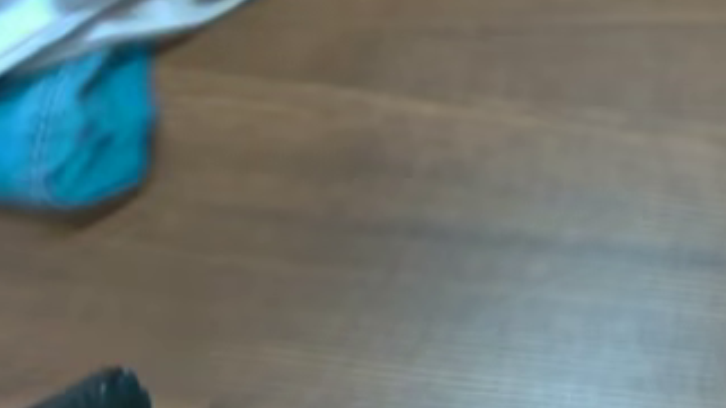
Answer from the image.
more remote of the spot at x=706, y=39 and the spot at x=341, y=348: the spot at x=706, y=39
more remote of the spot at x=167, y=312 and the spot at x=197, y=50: the spot at x=197, y=50
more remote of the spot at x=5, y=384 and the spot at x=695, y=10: the spot at x=695, y=10
